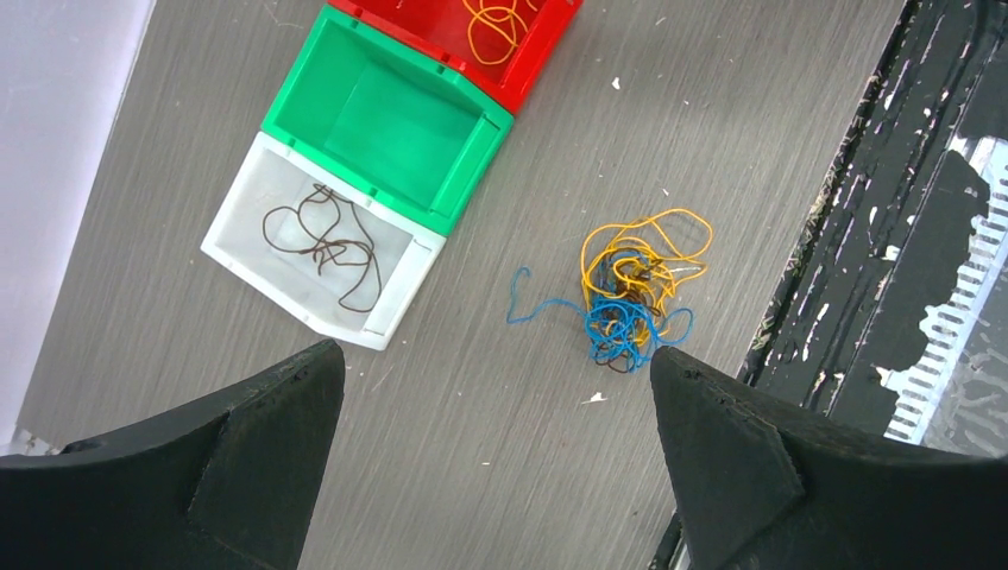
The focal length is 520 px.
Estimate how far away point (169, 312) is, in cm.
55.8
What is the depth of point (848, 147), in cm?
41.9
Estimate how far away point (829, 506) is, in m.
0.067
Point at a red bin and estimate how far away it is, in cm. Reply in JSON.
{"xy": [491, 38], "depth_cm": 47.5}
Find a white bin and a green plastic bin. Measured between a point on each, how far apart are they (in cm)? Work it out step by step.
White bin: pixel (278, 175), depth ~ 47.0 cm
Green plastic bin: pixel (379, 113), depth ~ 49.9 cm
Difference across the image ~ 10.9 cm
Depth difference = 49.9 - 47.0 = 2.9 cm
Total distance = sqrt(difference across the image**2 + depth difference**2) = sqrt(10.9**2 + 2.9**2) = 11.3 cm
